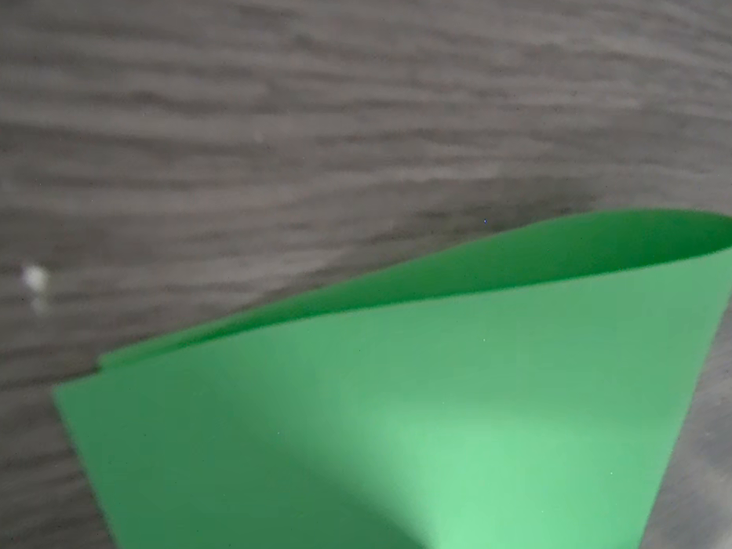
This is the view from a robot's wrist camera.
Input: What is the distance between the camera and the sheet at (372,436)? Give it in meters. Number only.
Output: 0.074
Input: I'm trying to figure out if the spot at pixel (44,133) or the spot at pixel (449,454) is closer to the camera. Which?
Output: spot at pixel (44,133)
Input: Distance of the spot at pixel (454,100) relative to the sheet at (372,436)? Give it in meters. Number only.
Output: 0.044
